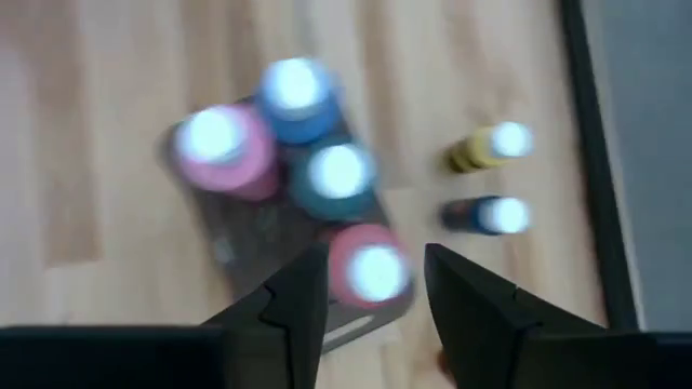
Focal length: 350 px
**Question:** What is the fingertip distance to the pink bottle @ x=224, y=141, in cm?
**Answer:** 10.7 centimeters

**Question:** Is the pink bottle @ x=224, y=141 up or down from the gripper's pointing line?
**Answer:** up

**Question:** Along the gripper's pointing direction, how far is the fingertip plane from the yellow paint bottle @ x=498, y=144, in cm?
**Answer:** 16.7 centimeters

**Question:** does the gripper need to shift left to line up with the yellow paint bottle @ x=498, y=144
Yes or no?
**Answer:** no

